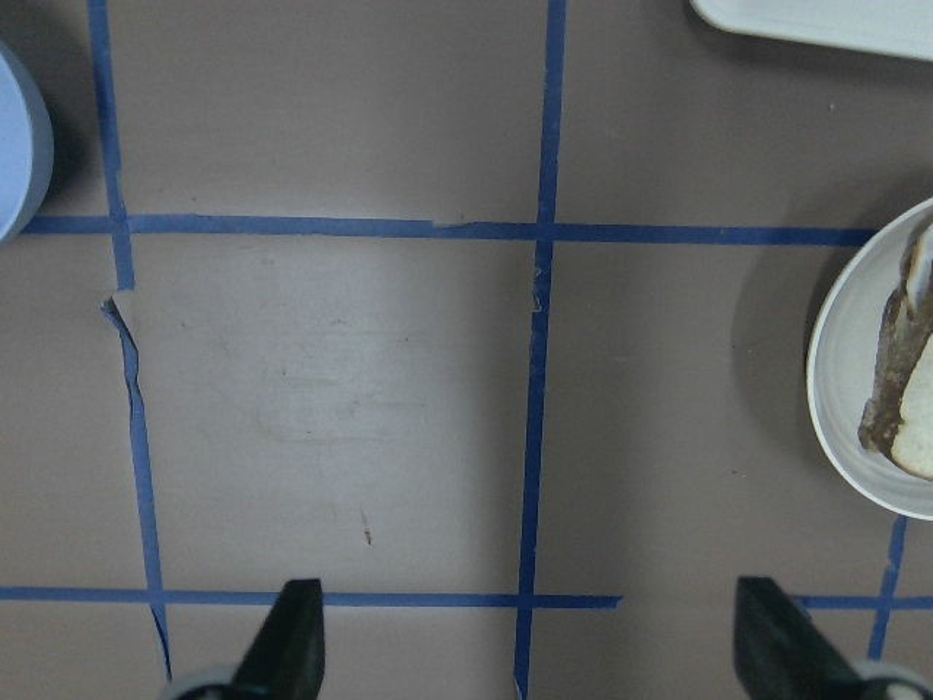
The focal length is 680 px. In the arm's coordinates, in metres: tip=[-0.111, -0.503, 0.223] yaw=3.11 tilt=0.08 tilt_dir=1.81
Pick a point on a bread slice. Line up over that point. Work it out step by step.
Bread slice: pixel (895, 429)
Spot straight below the gripper: (484, 369)
Error right in the image ≈ 0.243 m
Error up in the image ≈ -0.040 m
Image right, in the arm's axes = (cos(yaw), sin(yaw)) = (cos(3.11), sin(3.11)) = (-1.000, 0.032)
Image up, in the arm's axes = (-sin(yaw), cos(yaw)) = (-0.032, -1.000)
Move = error right · image right + error up · image up = 0.243 · (-1.000, 0.032) + (-0.040) · (-0.032, -1.000) = (-0.242, 0.048) m
Target = tip + move = (-0.111, -0.503) + (-0.242, 0.048) = (-0.353, -0.455) m
Length of the move = √((-0.242)² + 0.048²) = 0.247 m
Lined up before the move (within 0.02 m)? 0.247 ≥ 0.02, so no
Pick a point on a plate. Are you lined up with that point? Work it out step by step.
Plate: pixel (843, 343)
Spot straight below the gripper: (484, 369)
Error right in the image ≈ 0.212 m
Error up in the image ≈ 0.012 m
Image right, in the arm's axes = (cos(yaw), sin(yaw)) = (cos(3.11), sin(3.11)) = (-1.000, 0.032)
Image up, in the arm's axes = (-sin(yaw), cos(yaw)) = (-0.032, -1.000)
Move = error right · image right + error up · image up = 0.212 · (-1.000, 0.032) + 0.012 · (-0.032, -1.000) = (-0.212, -0.005) m
Target = tip + move = (-0.111, -0.503) + (-0.212, -0.005) = (-0.323, -0.508) m
Length of the move = √((-0.212)² + (-0.005)²) = 0.212 m
Lined up (within 0.02 m)? 0.212 ≥ 0.02, so no
